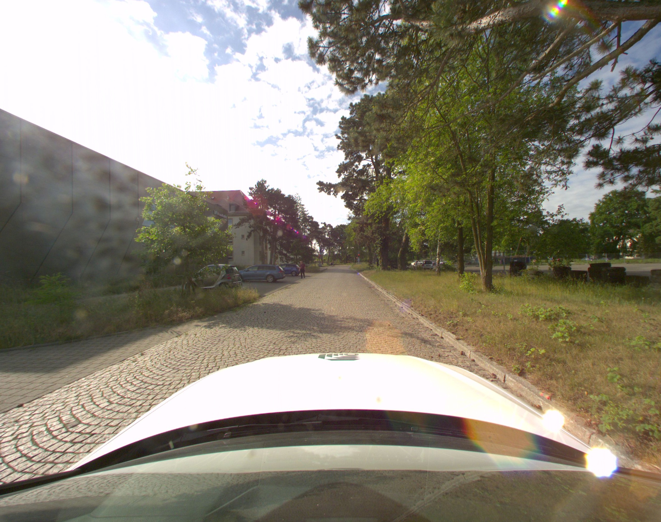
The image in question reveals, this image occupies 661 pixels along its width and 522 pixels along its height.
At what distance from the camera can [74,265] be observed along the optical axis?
17352 mm

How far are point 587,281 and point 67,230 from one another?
2895cm

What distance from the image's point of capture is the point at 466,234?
1317cm

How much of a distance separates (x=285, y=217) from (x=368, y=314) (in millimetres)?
44136

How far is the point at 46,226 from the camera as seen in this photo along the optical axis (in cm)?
1578

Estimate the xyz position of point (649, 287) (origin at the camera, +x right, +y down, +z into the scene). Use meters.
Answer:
(9.52, 0.84, 7.49)

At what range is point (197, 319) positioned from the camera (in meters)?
7.05

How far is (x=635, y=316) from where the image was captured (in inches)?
186

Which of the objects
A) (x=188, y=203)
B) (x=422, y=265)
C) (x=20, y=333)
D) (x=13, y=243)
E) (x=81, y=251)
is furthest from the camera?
(x=422, y=265)

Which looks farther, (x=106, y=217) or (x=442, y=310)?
(x=106, y=217)

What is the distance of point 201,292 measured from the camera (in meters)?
10.2

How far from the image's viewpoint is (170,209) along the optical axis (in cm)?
974

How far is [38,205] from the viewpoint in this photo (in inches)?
608

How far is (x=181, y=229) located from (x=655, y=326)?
14.0 meters

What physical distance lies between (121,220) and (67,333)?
20937 millimetres

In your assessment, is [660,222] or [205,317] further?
[660,222]

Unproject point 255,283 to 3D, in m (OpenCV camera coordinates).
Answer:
(-6.11, 1.83, 18.94)

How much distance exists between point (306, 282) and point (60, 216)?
56.0ft

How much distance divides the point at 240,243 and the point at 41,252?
3744cm

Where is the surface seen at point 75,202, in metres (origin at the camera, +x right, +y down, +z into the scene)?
(-18.42, -4.00, 17.54)

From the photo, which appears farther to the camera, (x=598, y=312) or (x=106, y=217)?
(x=106, y=217)

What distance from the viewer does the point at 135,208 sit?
22.8 metres

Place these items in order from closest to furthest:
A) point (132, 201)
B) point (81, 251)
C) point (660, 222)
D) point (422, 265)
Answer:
point (81, 251) < point (132, 201) < point (422, 265) < point (660, 222)
